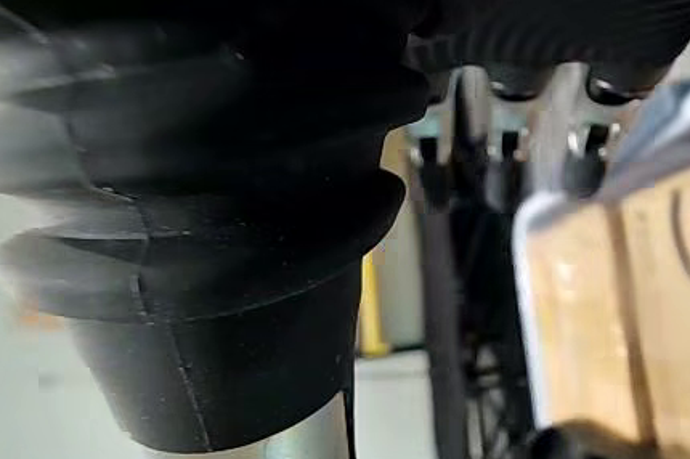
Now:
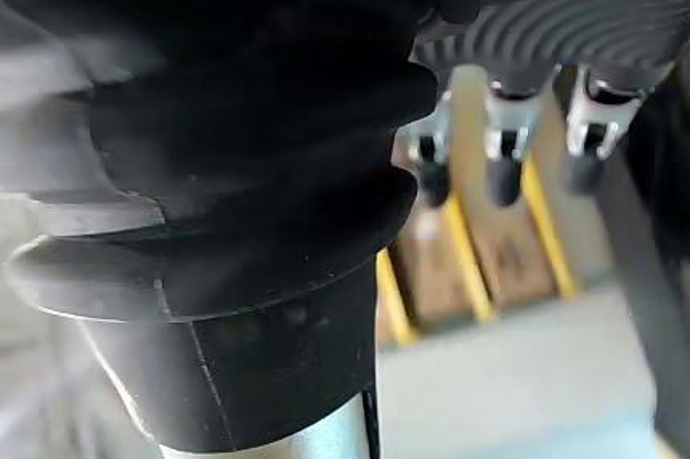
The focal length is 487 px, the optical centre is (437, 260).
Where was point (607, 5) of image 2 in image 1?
on the gripper
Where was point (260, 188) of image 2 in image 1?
on the gripper
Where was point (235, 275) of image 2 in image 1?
on the gripper
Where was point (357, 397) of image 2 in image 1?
on the gripper
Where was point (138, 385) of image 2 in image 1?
on the gripper
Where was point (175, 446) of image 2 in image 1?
on the gripper
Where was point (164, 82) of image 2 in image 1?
on the gripper
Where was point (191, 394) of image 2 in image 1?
on the gripper
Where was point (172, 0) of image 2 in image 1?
on the gripper
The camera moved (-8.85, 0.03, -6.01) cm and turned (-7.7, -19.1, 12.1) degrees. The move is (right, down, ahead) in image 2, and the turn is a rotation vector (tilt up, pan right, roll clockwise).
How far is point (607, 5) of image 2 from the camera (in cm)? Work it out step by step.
In image 1: it moves with the camera, so can't triangulate
Estimated depth: about 8.4 cm
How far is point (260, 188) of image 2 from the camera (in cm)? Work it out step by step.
In image 1: it moves with the camera, so can't triangulate
Estimated depth: about 6.3 cm
